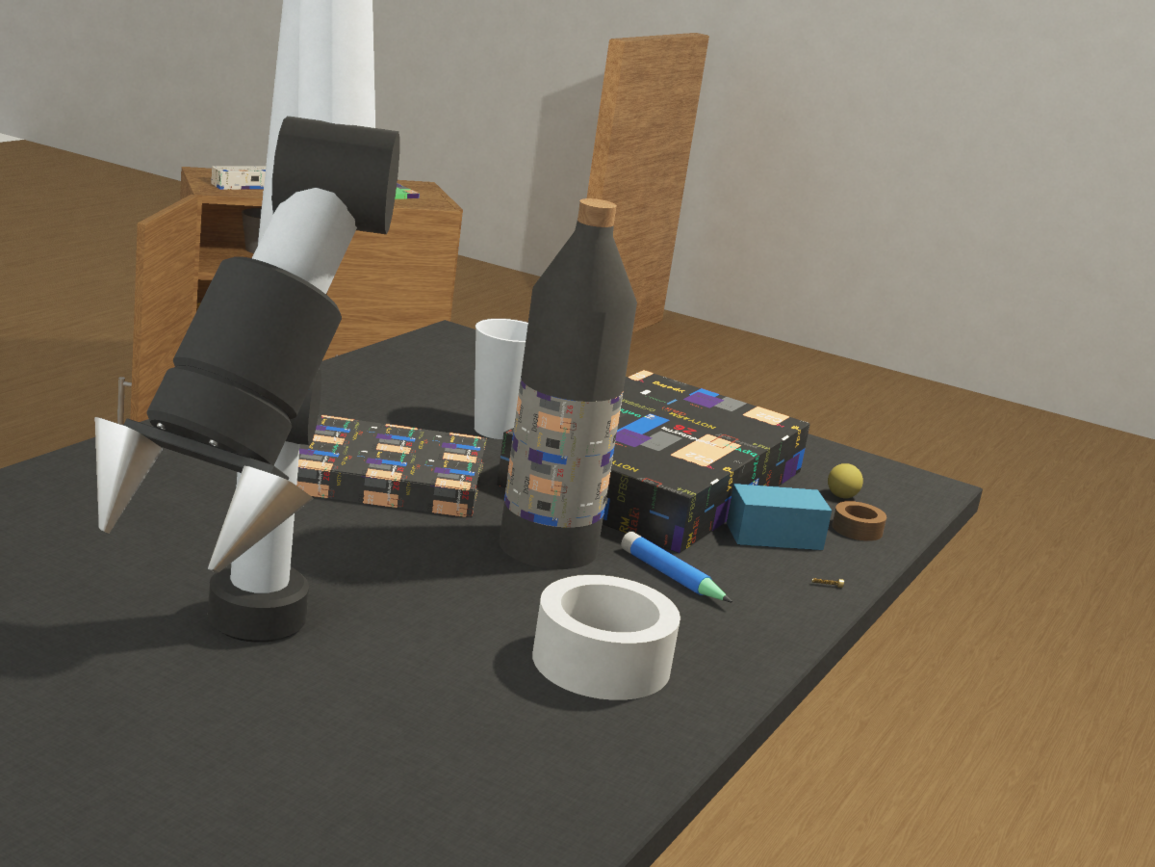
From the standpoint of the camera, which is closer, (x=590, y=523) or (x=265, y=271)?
(x=265, y=271)

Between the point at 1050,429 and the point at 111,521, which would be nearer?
the point at 111,521

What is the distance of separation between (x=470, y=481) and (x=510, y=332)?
0.821 ft

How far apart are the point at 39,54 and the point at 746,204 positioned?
305.3 cm

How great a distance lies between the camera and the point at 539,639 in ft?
3.765

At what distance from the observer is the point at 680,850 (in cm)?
241.7

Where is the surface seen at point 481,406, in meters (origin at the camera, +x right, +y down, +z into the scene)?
(-0.098, -0.028, 1.569)

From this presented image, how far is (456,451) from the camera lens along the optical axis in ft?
4.784

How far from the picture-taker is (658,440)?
1.479m

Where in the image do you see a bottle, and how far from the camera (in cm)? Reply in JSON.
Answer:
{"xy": [570, 398], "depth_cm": 125.7}

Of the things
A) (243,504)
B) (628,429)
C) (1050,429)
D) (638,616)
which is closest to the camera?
(243,504)

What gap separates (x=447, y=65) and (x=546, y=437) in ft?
14.273

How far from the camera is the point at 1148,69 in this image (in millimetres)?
4428

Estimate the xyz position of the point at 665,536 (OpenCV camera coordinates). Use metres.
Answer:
(0.080, 0.093, 1.381)

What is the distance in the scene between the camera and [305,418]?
3.518 feet

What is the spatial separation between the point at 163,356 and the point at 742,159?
8.852ft

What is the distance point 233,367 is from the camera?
768 millimetres

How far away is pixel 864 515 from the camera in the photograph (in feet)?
4.908
